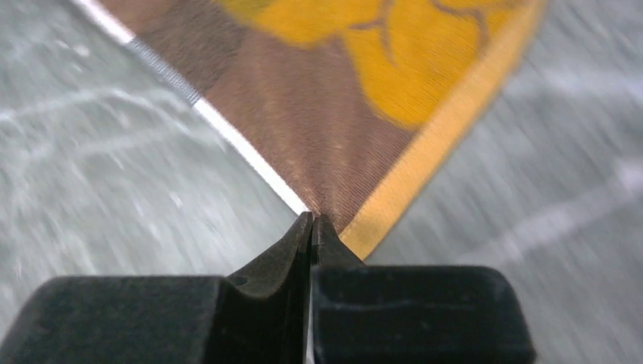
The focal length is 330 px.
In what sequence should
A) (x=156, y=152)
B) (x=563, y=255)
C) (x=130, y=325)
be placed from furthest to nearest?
(x=156, y=152) → (x=563, y=255) → (x=130, y=325)

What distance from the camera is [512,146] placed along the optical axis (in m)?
0.15

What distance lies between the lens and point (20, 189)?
178mm

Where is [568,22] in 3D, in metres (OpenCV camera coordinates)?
(0.109, -0.072, 0.147)

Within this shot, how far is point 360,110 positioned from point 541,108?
0.265ft

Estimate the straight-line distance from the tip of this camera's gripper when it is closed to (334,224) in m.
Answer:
0.01

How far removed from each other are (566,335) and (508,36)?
13.4 cm

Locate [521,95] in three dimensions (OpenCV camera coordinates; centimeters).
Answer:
(8.8, -3.9, 14.8)

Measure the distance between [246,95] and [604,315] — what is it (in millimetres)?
188

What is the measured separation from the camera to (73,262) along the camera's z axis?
0.562 ft

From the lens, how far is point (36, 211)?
0.18 m

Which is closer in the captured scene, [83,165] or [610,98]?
[610,98]

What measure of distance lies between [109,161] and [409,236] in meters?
0.16

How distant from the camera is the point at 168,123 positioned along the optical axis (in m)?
0.17

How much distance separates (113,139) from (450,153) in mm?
171

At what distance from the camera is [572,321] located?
0.457 feet

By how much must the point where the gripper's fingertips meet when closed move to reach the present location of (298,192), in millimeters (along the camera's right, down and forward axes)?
(-8, -13, 7)

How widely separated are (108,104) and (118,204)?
54mm

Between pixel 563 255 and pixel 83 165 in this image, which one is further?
pixel 83 165

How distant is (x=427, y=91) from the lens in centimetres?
15.2

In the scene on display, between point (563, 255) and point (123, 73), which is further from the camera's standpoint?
point (123, 73)

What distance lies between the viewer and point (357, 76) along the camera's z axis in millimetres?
156

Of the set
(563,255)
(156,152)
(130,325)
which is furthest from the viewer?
(156,152)

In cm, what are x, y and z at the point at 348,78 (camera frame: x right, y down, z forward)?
(1.0, -4.9, 15.6)

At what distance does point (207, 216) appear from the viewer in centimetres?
16.3

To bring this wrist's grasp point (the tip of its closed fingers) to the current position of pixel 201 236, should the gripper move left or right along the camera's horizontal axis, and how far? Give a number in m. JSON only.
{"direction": "left", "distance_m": 0.057}

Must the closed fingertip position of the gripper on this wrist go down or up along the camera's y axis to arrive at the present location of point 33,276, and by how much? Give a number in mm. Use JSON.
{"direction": "down", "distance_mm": 33}
